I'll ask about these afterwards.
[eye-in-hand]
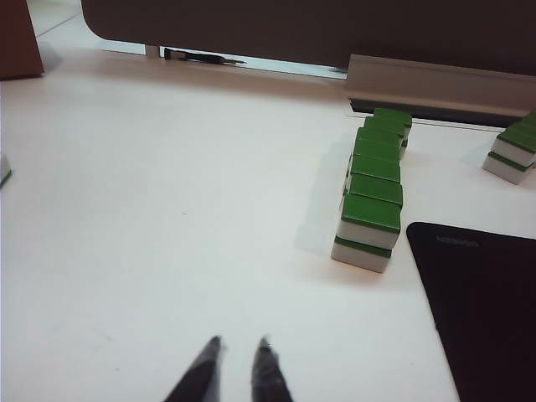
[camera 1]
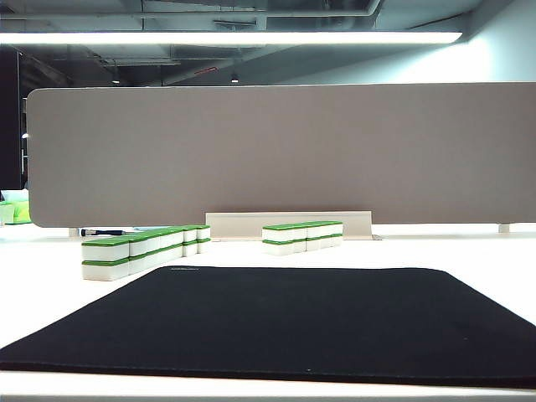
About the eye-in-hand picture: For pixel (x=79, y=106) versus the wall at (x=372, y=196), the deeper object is pixel (x=79, y=106).
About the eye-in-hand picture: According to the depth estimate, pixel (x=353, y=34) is 23.8 in from the camera.
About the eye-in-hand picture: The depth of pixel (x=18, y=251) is 10.7 in.
